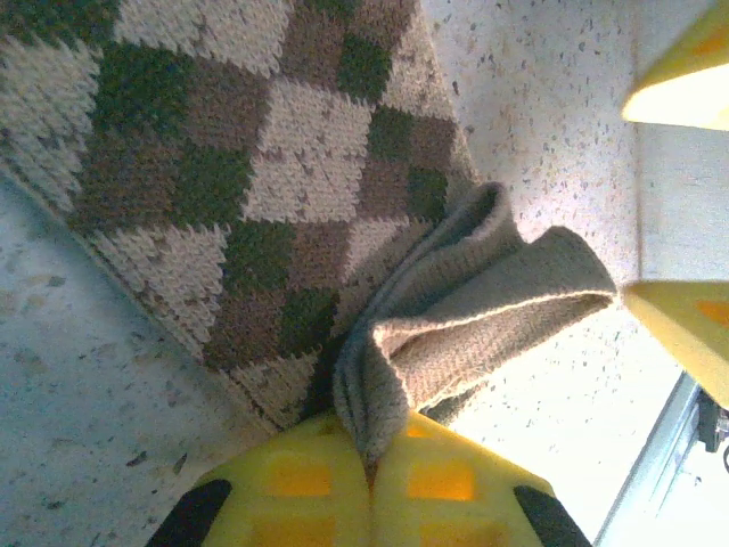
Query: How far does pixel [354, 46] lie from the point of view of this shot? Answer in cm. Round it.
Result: ~9 cm
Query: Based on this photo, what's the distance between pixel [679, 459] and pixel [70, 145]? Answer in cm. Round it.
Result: ~41 cm
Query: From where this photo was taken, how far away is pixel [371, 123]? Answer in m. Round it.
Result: ~0.09 m
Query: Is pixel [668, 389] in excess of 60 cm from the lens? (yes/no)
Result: no
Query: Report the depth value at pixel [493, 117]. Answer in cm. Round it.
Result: ~12 cm
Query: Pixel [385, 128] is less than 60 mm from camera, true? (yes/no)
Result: no
